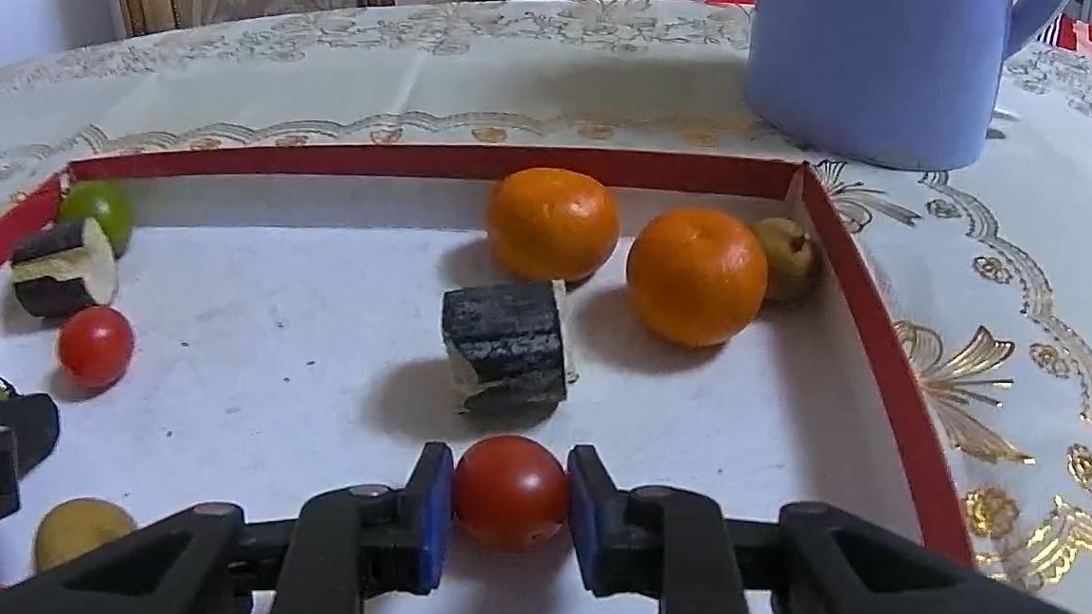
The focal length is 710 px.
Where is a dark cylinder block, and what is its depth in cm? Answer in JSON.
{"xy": [509, 350], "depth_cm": 17.7}
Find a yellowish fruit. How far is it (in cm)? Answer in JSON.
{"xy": [79, 530], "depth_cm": 13.8}
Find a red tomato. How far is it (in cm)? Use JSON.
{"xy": [510, 492], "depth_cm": 13.1}
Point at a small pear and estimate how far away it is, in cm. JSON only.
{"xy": [788, 256], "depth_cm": 21.7}
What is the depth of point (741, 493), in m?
0.17
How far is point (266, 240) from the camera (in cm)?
27.6
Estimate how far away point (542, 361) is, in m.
0.18
